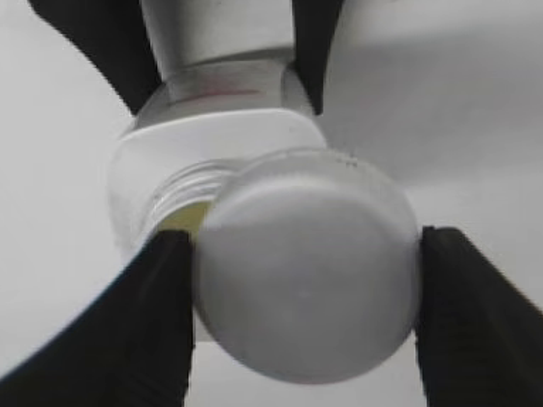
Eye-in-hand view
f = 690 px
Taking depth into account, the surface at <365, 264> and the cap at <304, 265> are 1 centimetre apart.
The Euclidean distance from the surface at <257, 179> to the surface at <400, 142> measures 16 centimetres.
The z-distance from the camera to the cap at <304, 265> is 11 centimetres.
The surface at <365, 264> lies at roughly 11 centimetres from the camera.
